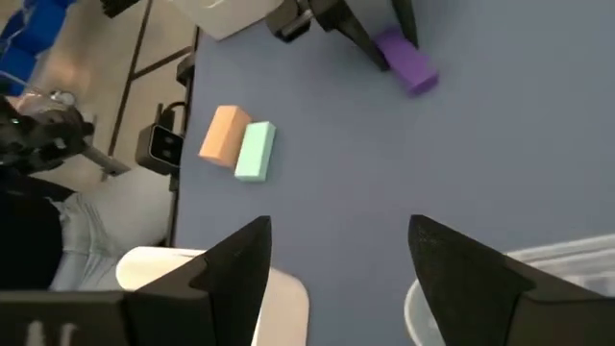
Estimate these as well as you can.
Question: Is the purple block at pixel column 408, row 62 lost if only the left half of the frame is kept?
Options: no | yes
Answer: yes

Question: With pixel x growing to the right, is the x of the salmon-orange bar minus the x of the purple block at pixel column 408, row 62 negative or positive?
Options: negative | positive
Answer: negative

